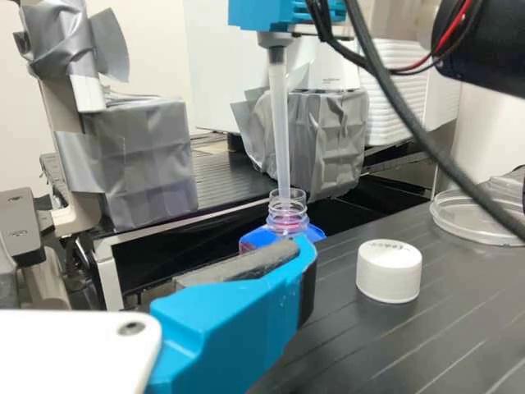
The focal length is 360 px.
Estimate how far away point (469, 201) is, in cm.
37.2
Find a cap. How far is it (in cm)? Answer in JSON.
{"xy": [390, 269], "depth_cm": 22.1}
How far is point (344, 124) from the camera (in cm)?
42.2
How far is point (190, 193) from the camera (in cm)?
36.6
